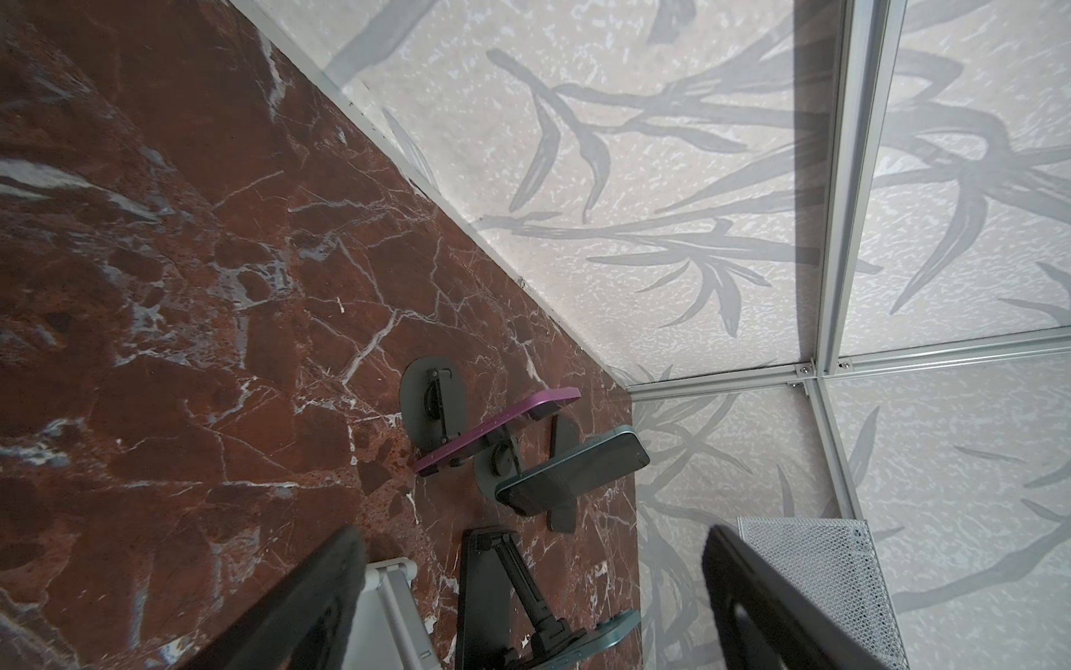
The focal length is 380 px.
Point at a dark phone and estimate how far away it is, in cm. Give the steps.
Position in the image: (611, 454)
Opposite edges: (504, 504), (640, 442)
Size in the image = √((640 − 504)² + (504 − 442)²) = 149 px
True size ≈ 14.7 cm
Depth = focal length × true size / size in the image = 380 × 14.7 / 149 = 37.5 cm
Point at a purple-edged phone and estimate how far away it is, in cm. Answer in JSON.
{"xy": [548, 401], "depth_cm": 26.5}
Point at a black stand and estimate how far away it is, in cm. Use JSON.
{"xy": [492, 564], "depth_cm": 38.4}
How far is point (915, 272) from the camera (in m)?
0.522
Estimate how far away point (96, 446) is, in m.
0.178
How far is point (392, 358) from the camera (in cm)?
33.0
